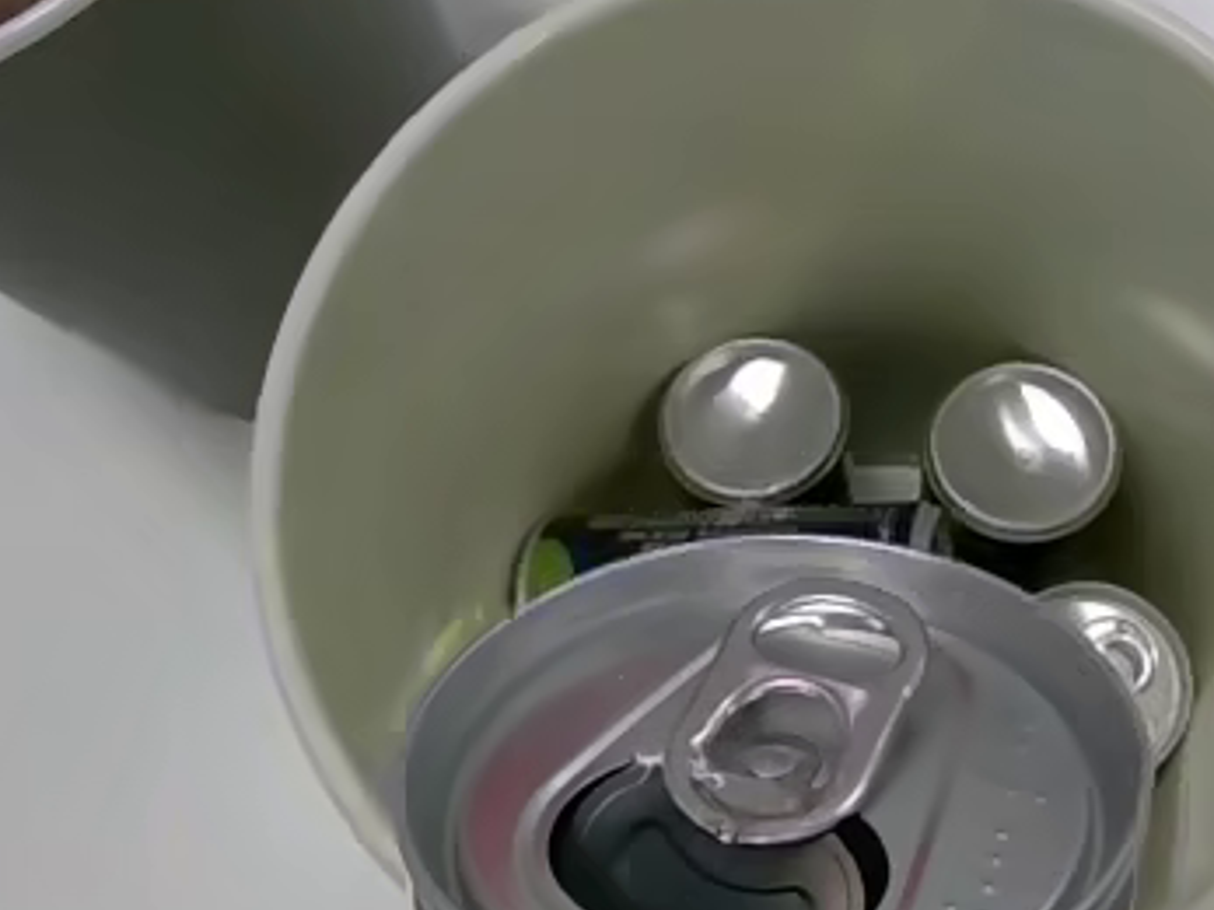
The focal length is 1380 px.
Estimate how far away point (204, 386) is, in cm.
48.1
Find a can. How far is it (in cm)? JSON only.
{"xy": [736, 421], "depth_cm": 37.4}
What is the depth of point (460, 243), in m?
0.291
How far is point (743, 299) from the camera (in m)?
0.370
